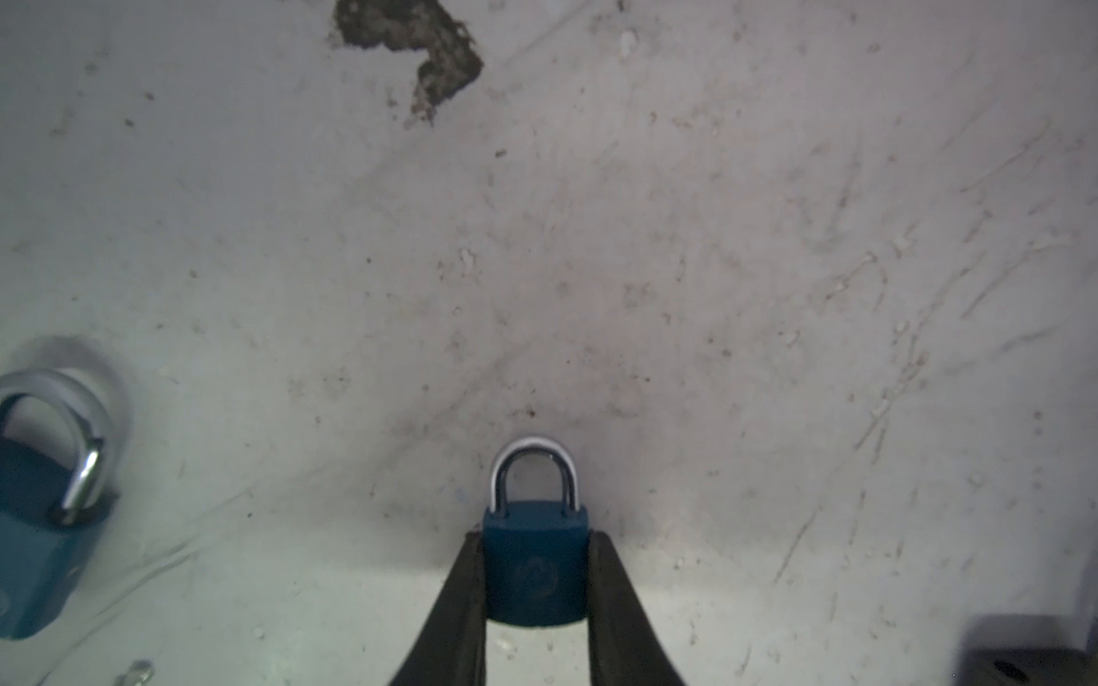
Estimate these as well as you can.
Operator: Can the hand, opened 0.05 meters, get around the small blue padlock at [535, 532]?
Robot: yes
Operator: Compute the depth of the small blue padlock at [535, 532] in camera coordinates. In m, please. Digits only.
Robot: 0.086
